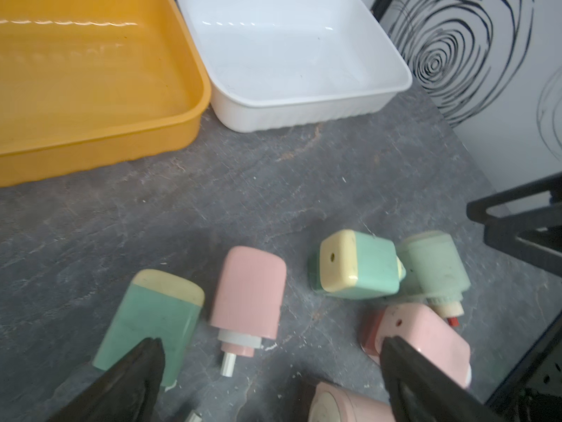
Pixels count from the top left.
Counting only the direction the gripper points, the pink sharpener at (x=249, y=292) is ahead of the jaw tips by 0.079 m.
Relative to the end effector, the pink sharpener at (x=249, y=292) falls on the left.
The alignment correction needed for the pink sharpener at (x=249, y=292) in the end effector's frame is 0.016 m to the left and 0.050 m down.
